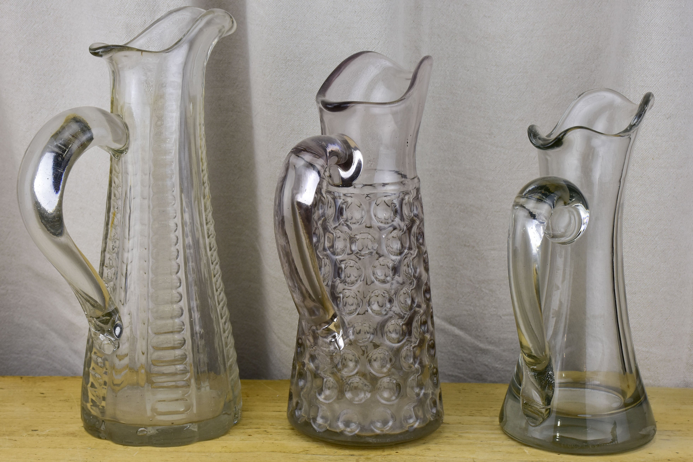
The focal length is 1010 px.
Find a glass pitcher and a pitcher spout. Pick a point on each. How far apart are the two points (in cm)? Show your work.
Glass pitcher: pixel (145, 242), depth ~ 67.3 cm
Pitcher spout: pixel (172, 34), depth ~ 70.3 cm
Offset across the image ~ 14.5 cm
Depth offset = 70.3 - 67.3 = 3.0 cm
Straight-line distance = sqrt(offset across the image**2 + depth offset**2) = sqrt(14.5**2 + 3.0**2) = 14.8 cm
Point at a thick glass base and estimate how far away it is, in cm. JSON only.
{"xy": [581, 426], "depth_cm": 66.1}
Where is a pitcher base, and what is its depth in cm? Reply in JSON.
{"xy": [156, 431], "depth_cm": 67.3}
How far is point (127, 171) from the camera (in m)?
0.668
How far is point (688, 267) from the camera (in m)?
0.807
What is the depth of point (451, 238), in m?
0.834
